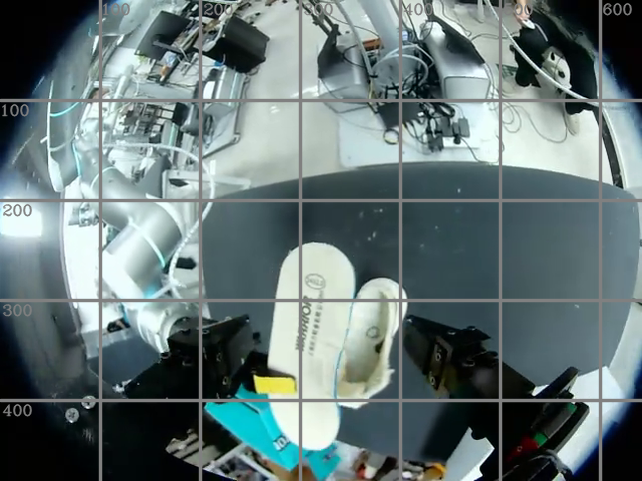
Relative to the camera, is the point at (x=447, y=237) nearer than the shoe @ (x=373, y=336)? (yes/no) yes
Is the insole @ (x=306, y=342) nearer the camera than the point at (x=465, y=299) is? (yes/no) yes
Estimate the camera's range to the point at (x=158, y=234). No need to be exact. approximately 25 centimeters
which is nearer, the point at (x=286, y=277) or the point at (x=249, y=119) the point at (x=286, y=277)
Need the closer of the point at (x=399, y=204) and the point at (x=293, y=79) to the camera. the point at (x=399, y=204)
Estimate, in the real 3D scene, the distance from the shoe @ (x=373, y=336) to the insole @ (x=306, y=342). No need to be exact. approximately 20 centimeters
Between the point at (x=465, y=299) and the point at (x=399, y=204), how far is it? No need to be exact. approximately 17 centimeters
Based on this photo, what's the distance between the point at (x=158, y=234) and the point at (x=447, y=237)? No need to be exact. approximately 43 centimeters
